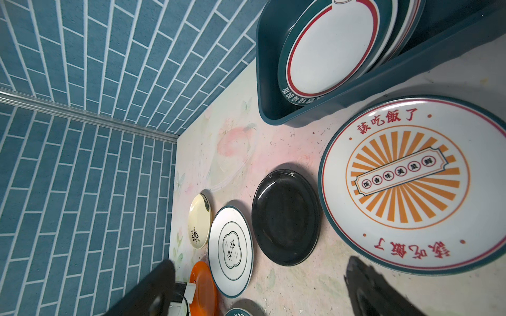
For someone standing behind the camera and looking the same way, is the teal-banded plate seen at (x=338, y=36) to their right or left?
right
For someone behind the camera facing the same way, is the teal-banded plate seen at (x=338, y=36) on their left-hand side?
no
